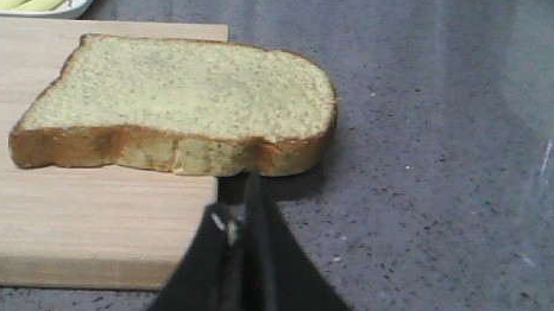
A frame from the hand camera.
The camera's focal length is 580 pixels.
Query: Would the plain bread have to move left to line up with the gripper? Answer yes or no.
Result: No
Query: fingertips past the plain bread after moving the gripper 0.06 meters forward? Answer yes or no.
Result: No
